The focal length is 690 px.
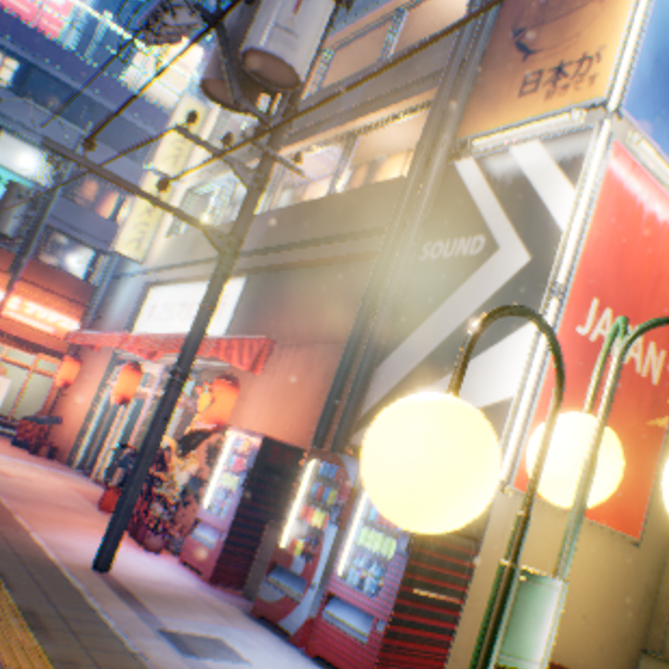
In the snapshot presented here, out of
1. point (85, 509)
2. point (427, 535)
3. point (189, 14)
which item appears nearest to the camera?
point (427, 535)

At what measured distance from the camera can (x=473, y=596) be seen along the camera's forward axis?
690 centimetres

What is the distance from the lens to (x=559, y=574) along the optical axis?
1587 millimetres

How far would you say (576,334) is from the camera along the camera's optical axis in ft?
25.0

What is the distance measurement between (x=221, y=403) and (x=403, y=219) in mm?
4328

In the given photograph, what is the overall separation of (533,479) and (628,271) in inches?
292

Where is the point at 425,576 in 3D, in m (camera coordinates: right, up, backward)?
(0.91, -2.36, -6.59)

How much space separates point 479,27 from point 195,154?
1287cm

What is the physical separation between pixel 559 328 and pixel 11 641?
575cm

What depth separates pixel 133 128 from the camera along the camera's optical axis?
3458cm

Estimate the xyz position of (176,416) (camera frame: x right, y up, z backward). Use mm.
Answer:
(-3943, -2167, -18557)

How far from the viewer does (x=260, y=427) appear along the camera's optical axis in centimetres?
1173

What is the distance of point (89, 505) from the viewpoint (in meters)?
13.2

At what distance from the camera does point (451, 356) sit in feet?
27.0

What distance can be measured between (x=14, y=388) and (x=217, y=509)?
2755 cm

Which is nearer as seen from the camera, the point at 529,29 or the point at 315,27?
the point at 315,27

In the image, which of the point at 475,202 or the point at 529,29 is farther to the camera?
the point at 529,29

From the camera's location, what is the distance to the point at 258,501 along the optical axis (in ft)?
31.5

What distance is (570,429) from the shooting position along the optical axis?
188cm

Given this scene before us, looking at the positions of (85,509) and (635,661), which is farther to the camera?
(85,509)

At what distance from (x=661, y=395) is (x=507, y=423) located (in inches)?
113

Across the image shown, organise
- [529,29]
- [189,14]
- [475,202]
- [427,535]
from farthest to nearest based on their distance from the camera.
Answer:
[529,29]
[475,202]
[189,14]
[427,535]

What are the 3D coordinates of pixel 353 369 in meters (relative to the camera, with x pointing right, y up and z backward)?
(0.35, -0.52, -10.20)
